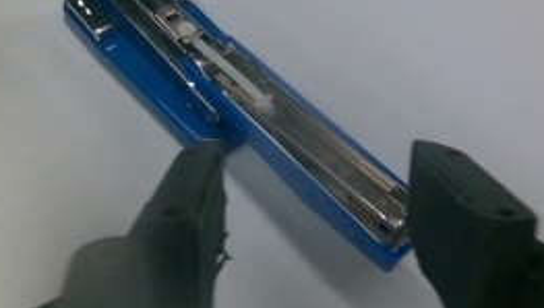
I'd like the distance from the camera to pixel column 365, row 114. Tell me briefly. Pixel column 365, row 114 has a depth from the camera of 21.1 cm.
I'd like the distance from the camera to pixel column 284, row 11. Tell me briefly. Looking through the camera, pixel column 284, row 11 is about 25.4 cm away.
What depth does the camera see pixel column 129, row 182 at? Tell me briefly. The estimated depth of pixel column 129, row 182 from the camera is 18.5 cm.
